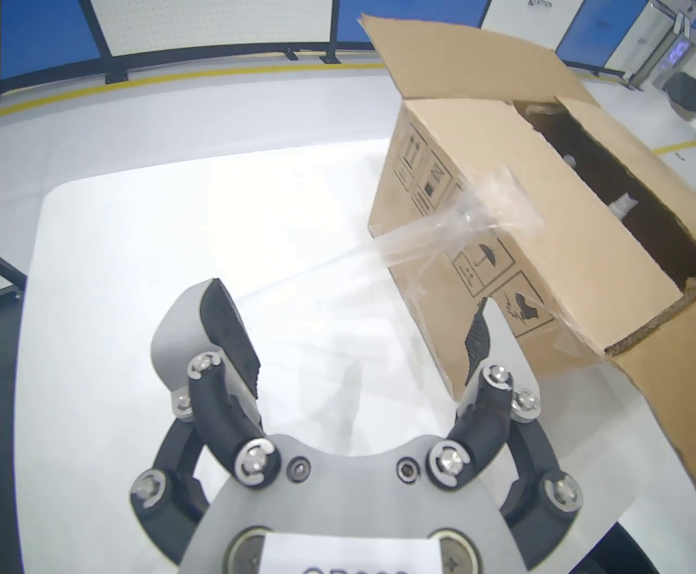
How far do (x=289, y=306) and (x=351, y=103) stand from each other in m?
1.942

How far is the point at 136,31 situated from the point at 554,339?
2.428 m

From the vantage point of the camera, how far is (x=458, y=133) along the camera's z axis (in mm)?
204

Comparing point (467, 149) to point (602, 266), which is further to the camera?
point (467, 149)

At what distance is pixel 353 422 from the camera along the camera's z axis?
0.239 metres

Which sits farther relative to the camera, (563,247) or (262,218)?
(262,218)

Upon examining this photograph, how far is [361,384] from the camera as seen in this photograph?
25.6 centimetres

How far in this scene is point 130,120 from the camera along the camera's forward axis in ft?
4.280

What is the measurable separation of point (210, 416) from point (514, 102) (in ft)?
1.192

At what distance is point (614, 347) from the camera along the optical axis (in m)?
0.130

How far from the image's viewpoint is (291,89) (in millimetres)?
1692

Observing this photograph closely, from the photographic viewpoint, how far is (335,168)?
40.4 cm

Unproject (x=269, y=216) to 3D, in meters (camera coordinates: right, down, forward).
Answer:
(-0.112, -0.093, 0.338)

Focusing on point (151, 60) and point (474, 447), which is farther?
point (151, 60)

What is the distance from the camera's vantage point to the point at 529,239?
6.24 inches

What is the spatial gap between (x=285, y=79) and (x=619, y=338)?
7.436 ft

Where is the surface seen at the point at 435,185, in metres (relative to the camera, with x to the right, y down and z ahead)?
(0.066, -0.084, 0.212)

